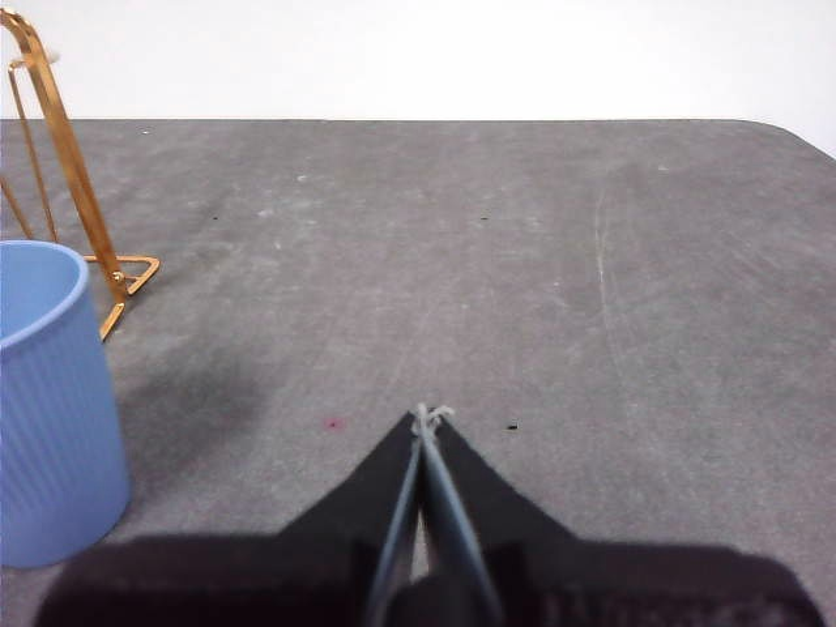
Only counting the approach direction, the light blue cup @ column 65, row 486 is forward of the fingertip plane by 7.5 cm.
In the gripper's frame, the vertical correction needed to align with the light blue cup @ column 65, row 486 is 6.6 cm down.
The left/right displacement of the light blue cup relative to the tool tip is 13.4 cm left.
